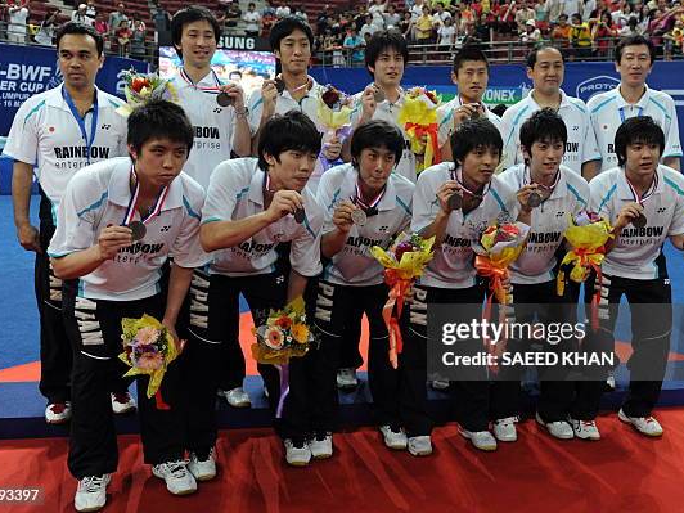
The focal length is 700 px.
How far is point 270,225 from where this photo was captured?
9.79 feet

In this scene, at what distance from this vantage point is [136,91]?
3276 mm

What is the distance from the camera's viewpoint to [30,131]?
325 cm

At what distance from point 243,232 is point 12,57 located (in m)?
13.1

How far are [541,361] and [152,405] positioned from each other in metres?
1.97

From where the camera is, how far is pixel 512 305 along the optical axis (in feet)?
11.4

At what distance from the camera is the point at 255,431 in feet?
11.6

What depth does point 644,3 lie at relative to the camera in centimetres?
1386

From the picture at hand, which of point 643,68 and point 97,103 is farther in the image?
point 643,68

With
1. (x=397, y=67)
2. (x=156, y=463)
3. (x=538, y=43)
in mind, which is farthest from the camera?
(x=538, y=43)

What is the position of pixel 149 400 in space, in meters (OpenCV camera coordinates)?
(-0.79, 0.59, 2.88)

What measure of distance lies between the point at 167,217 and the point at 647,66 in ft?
9.68

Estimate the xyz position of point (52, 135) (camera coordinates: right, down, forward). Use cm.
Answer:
(-132, -55, 322)

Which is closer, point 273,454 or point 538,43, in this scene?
point 273,454

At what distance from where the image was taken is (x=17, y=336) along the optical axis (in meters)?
4.90

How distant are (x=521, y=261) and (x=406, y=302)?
2.03 feet

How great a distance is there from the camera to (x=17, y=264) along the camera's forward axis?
733 centimetres

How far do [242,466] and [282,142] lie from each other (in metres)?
1.47

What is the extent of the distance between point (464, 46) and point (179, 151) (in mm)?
2074

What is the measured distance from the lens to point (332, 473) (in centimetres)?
312

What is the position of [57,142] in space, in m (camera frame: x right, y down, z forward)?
(-1.30, -0.52, 3.22)

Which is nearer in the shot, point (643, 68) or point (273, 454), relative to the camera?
point (273, 454)

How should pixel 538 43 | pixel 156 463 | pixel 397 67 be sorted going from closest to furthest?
pixel 156 463, pixel 397 67, pixel 538 43
